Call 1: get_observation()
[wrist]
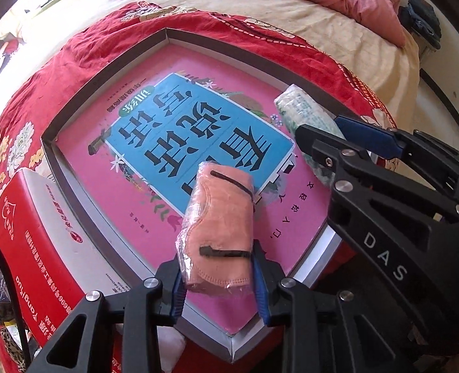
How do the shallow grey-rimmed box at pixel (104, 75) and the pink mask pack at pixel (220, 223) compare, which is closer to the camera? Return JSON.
{"result": "pink mask pack"}
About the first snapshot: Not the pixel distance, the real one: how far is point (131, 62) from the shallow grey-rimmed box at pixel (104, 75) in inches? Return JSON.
{"result_in": 1.6}
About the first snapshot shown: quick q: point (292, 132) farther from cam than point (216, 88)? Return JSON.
{"result": false}
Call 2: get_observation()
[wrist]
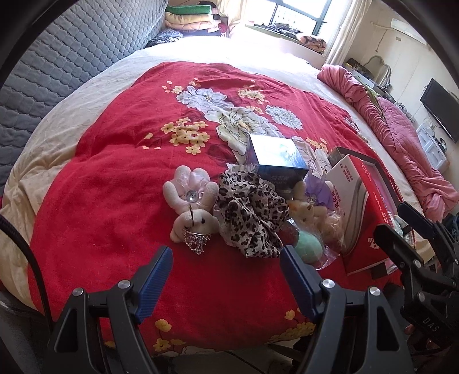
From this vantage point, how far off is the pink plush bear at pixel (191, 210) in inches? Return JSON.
{"result_in": 7.2}
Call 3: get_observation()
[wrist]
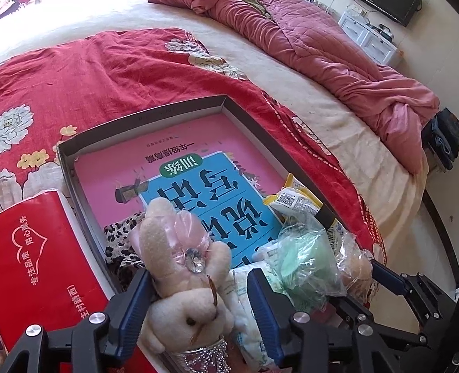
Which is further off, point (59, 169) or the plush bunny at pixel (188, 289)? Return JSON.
{"result": "point (59, 169)"}
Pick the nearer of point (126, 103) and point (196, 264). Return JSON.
{"result": "point (196, 264)"}
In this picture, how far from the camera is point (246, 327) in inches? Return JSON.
{"result_in": 4.7}
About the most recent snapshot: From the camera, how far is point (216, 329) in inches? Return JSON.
{"result_in": 4.0}
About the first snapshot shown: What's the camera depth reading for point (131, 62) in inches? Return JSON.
{"result_in": 8.0}
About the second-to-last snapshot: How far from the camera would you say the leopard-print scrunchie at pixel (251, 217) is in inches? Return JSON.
{"result_in": 6.9}
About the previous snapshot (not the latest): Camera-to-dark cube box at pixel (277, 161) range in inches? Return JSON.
{"result_in": 8.6}
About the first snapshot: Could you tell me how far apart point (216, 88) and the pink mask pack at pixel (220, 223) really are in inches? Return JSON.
{"result_in": 6.2}
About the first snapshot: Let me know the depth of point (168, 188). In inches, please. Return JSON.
{"result_in": 6.3}
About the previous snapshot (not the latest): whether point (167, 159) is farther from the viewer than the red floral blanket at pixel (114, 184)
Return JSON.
{"result": true}
